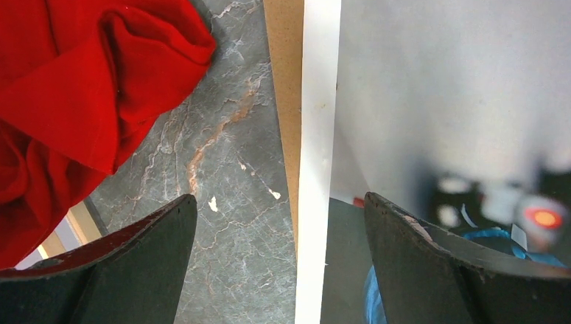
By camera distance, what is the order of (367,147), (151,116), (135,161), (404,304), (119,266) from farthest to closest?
(135,161)
(151,116)
(367,147)
(404,304)
(119,266)

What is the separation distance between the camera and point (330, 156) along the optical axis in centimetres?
15.5

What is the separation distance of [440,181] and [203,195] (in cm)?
13.7

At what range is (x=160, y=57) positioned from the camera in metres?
0.155

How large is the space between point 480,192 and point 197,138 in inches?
5.82

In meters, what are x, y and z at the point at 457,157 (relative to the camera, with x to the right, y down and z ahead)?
(0.070, -0.002, 0.129)

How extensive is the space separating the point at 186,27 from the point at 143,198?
134mm

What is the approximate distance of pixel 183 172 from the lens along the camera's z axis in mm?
205

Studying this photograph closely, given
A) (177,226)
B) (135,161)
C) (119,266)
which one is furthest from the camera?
(135,161)

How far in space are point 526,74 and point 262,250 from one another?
15.6cm

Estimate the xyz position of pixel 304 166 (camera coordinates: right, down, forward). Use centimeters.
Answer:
(1.0, 0.2, 16.2)

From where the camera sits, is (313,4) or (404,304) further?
(313,4)

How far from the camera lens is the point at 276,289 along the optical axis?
7.95 inches

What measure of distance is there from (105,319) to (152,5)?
0.140 m

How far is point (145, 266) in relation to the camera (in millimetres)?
93

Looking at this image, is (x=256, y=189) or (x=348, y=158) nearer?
(x=348, y=158)

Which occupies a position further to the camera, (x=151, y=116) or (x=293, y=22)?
(x=151, y=116)

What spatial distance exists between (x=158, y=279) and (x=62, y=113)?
0.143m

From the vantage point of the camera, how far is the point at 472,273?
0.065 m

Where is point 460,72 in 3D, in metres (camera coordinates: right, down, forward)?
(0.065, -0.033, 0.118)

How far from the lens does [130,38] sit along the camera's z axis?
5.93 inches

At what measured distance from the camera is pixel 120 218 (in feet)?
0.834

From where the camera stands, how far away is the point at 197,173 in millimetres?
200
